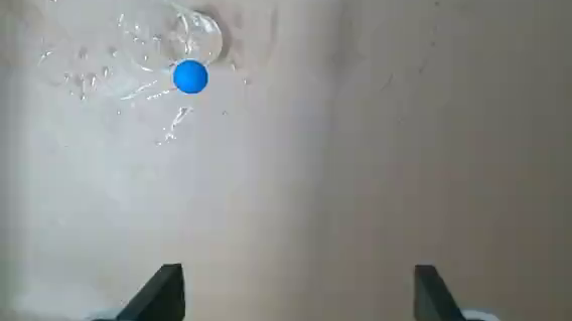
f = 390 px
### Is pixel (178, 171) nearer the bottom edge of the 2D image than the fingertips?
No.

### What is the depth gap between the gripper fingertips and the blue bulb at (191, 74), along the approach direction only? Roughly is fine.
Roughly 25 cm.

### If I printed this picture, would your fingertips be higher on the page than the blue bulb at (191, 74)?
No.

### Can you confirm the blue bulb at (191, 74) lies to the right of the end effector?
No.

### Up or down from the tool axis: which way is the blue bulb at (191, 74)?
Up.

